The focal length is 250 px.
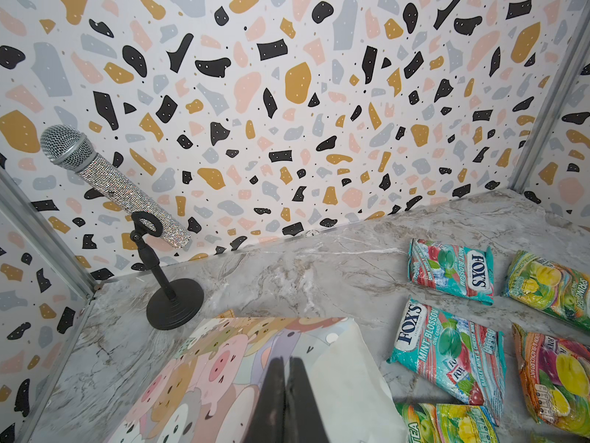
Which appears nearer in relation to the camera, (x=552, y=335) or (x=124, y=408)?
(x=124, y=408)

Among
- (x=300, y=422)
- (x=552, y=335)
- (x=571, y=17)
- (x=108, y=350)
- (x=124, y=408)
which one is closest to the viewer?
(x=300, y=422)

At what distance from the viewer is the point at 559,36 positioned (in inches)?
22.05

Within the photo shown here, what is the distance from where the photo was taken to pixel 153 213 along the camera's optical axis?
399 mm

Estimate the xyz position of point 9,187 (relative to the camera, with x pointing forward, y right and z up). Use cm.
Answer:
(45.0, -53.0, 6.0)

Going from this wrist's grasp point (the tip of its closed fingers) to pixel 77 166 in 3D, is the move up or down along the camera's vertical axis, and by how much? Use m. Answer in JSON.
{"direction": "up", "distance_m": 0.122}

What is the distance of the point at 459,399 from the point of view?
0.322 metres

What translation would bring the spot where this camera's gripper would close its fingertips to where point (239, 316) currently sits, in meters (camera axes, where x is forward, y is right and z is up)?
(0.385, -0.106, -0.120)

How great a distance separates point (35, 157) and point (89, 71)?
188mm

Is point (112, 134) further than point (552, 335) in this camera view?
Yes

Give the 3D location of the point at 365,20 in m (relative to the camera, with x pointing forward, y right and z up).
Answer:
(0.470, 0.128, 0.340)

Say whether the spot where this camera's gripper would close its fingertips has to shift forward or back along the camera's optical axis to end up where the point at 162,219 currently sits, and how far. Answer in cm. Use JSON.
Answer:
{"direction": "forward", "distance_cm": 32.0}

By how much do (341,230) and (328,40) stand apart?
38.3 cm

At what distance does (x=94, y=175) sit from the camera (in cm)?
33.3

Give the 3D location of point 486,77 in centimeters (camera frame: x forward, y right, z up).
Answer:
(57.4, 42.5, 29.8)

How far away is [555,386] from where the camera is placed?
0.310 meters

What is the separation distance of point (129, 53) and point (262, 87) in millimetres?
222

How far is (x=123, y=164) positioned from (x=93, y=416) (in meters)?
0.411

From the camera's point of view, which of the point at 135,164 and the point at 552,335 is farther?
the point at 135,164

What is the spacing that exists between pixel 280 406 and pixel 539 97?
880mm

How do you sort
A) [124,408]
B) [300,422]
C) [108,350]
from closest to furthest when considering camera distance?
[300,422]
[124,408]
[108,350]

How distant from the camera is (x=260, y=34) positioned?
1.456 feet

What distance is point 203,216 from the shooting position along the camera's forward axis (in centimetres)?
59.3

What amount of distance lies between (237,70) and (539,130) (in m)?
0.759

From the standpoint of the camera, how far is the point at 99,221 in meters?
0.538

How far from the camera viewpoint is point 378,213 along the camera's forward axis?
710mm

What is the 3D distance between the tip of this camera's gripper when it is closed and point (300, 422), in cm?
3.0
